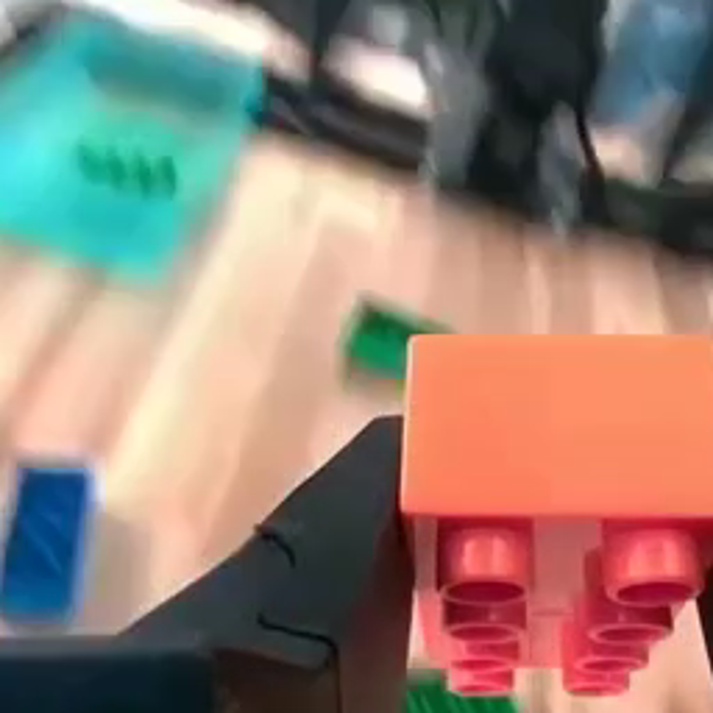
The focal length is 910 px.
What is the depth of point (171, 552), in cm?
40.5
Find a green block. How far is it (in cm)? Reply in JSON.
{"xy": [366, 357], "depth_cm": 52.3}
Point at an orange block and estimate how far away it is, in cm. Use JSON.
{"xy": [569, 449], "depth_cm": 8.2}
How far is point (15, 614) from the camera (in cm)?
35.3
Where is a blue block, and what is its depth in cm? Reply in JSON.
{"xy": [37, 577], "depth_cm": 35.5}
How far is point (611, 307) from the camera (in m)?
0.657
